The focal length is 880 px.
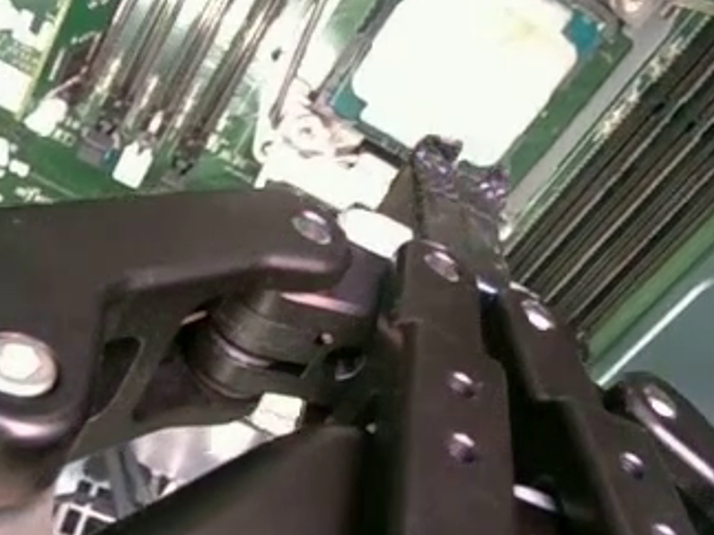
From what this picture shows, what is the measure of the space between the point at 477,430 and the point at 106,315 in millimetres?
38

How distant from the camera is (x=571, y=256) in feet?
0.799

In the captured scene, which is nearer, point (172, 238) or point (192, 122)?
point (172, 238)

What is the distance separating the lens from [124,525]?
0.223 feet

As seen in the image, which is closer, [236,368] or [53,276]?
[53,276]

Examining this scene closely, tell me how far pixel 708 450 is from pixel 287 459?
6.1cm

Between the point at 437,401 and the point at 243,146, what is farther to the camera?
the point at 243,146

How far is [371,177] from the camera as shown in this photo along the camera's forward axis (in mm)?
227

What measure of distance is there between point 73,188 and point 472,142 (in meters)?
0.109

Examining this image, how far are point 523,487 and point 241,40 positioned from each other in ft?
0.473

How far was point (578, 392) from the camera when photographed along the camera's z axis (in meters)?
0.110

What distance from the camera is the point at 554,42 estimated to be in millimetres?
203

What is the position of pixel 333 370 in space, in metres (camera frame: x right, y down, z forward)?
(-0.003, 0.014, 0.115)

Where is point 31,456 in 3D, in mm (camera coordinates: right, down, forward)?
(-25, 15, 67)

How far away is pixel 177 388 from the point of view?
0.350 feet

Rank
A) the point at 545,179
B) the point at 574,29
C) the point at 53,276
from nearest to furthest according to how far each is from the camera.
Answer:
the point at 53,276, the point at 574,29, the point at 545,179

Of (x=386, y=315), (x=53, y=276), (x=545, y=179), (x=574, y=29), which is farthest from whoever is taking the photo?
(x=545, y=179)

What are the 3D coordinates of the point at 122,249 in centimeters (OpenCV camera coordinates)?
(-2.4, -0.2, 9.1)

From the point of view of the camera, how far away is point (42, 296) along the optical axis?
7.9 cm

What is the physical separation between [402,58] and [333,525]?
14.9 centimetres

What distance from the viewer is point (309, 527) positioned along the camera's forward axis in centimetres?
7.4

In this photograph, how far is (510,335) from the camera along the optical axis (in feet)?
0.390

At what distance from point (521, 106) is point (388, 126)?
0.107 ft
